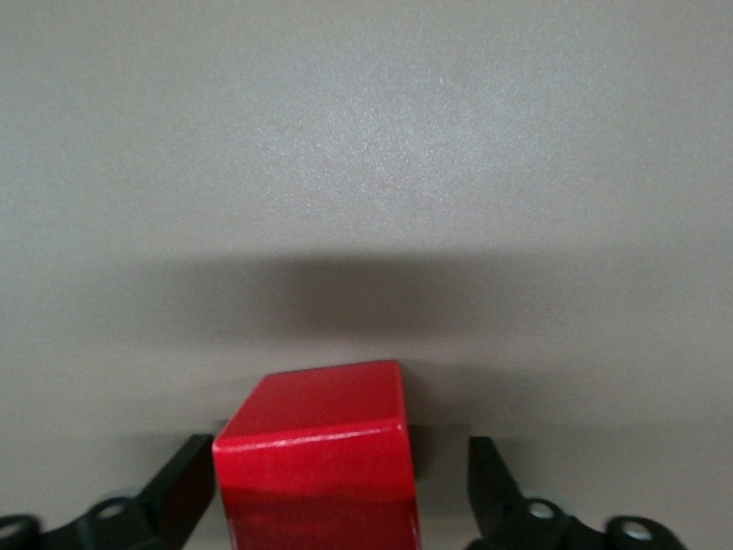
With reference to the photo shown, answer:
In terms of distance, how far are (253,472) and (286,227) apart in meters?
0.074

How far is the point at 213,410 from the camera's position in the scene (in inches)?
6.05

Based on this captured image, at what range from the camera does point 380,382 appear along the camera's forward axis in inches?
5.30

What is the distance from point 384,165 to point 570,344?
86 mm

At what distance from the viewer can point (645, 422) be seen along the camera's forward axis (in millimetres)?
152

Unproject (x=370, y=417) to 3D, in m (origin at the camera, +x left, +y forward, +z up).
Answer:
(0.000, 0.113, -0.035)

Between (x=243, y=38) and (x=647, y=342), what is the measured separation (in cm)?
16.4

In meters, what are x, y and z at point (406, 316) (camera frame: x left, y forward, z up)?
(-0.012, 0.148, -0.012)

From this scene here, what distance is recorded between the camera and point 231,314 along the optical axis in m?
0.149

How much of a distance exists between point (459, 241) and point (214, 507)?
129 mm

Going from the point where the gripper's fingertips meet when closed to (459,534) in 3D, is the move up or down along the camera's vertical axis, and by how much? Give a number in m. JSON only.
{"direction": "down", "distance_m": 0.029}

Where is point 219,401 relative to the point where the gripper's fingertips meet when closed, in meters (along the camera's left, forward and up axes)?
(0.042, -0.011, 0.020)

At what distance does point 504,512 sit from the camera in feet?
0.369

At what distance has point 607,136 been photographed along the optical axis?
0.457 ft

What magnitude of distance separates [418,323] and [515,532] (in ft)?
0.223

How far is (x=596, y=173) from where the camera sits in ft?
0.462

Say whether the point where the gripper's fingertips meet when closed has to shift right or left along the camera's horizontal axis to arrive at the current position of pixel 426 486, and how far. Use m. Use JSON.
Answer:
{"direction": "right", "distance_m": 0.030}

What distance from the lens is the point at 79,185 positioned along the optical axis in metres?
0.144

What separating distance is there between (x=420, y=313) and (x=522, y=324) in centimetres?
3.4

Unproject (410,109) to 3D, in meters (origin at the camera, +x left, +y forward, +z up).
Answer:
(-0.013, 0.139, 0.054)

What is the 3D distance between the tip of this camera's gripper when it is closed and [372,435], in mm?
61

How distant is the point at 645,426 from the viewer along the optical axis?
0.152m
